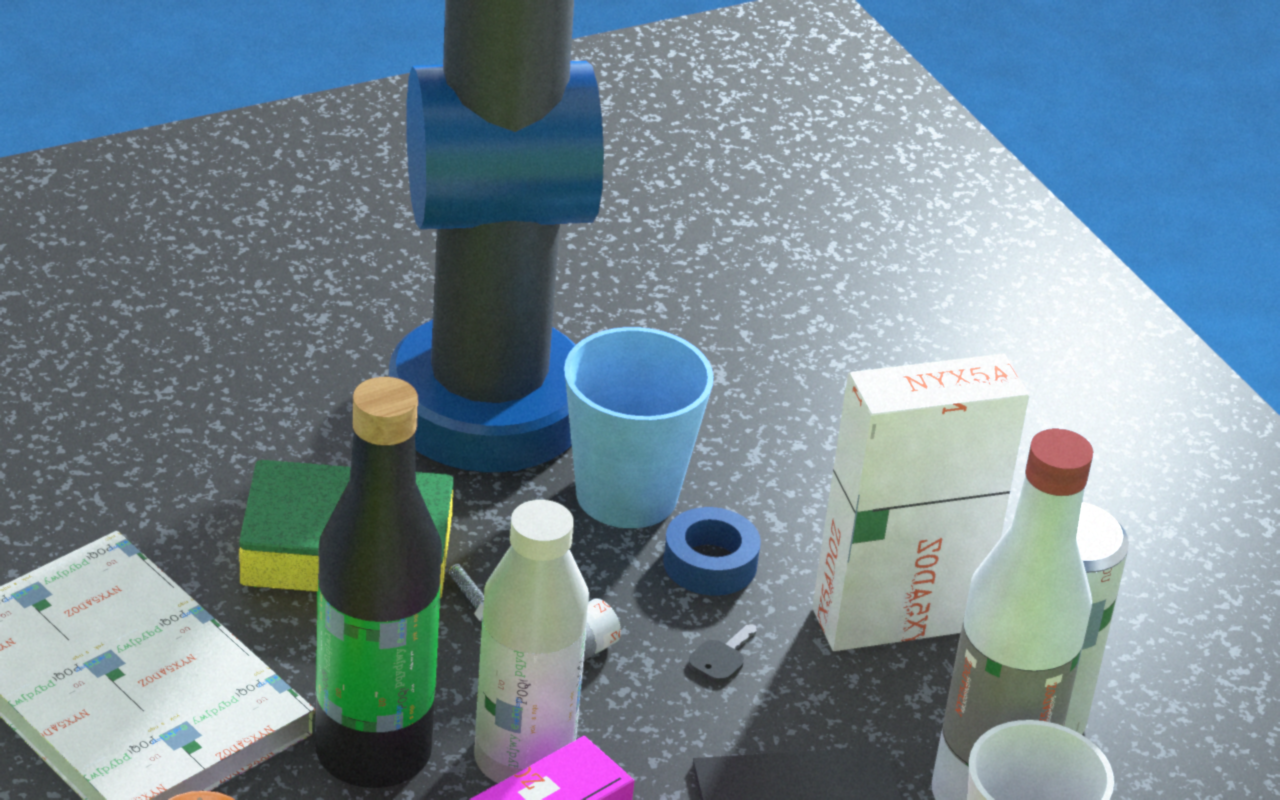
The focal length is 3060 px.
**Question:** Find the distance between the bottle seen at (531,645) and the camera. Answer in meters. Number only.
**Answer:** 1.5

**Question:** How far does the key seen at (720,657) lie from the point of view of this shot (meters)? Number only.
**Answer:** 1.6

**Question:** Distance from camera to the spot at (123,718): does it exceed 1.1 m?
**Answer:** yes

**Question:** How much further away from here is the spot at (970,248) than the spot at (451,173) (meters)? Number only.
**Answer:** 0.3

